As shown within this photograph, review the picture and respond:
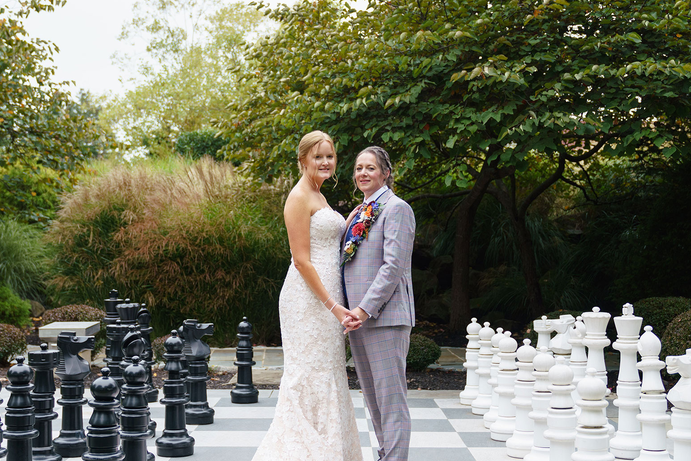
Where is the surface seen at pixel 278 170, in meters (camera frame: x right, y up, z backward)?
(-0.73, 0.66, -8.18)

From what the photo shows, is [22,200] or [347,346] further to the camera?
[22,200]

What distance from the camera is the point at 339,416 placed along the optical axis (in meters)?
3.65

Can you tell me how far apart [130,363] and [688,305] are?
6060 mm

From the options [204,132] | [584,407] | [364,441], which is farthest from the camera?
[204,132]

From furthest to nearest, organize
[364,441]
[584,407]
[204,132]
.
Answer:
[204,132]
[364,441]
[584,407]

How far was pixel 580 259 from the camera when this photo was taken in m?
10.9

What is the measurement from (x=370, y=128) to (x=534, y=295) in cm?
397

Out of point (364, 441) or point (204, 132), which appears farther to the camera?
point (204, 132)

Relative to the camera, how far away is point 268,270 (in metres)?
9.58

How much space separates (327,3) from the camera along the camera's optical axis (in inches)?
338

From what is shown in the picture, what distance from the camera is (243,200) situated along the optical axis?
392 inches

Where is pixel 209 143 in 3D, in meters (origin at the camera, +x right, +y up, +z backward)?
(-3.23, 2.07, -17.80)

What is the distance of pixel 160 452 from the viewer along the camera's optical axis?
4373 millimetres

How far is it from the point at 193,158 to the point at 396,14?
34.4 feet

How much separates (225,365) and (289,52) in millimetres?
3572

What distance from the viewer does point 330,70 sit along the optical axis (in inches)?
294

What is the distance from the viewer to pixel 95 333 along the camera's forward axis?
25.9 feet

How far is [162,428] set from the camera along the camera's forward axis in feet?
16.7

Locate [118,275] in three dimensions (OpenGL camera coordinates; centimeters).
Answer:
(-278, -55, -918)

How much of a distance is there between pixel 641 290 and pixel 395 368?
269 inches

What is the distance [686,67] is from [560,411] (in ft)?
12.0

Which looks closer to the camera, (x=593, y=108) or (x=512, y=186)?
(x=593, y=108)
